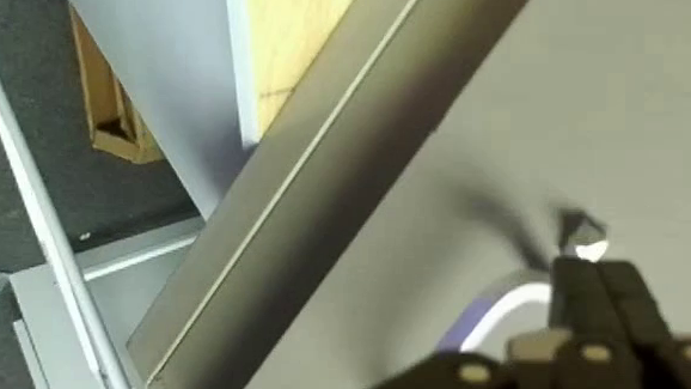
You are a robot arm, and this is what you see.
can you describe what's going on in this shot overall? it's a tilted, slightly blurry close-up with a big greyish-beige surface filling the right side and a raised edge cutting diagonally across the middle. on the left there are pale panels, some light yellowish wood-like material and an orange-brown piece over a dark floor. a dark gripper reaches in from the bottom right, near a curved white and purple shape.
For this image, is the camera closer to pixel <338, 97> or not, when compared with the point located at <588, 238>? No.
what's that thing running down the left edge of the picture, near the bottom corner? it's a thin, pale bar or rail that slants down toward the bottom.
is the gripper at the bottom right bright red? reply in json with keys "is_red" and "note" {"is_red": false, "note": "the gripper at the bottom right is dark, close to black, not bright red"}
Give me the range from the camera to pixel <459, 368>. The depth is 0.120 meters.
